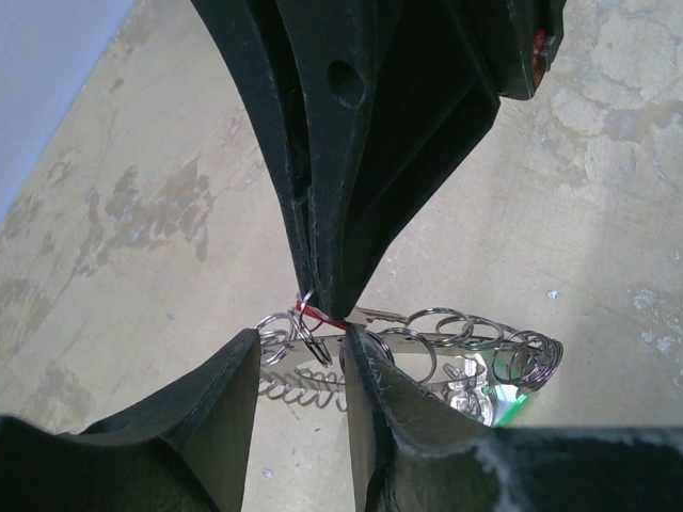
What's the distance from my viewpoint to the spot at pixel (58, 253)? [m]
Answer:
0.472 m
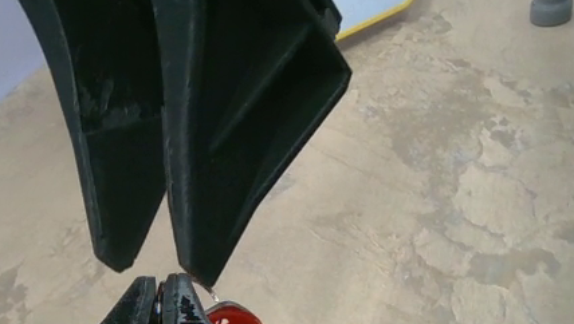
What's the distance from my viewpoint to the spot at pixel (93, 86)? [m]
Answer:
0.172 m
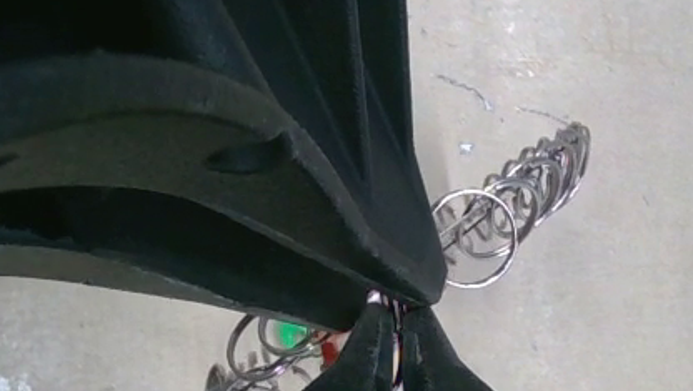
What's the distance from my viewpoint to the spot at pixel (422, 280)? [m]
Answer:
0.129 m
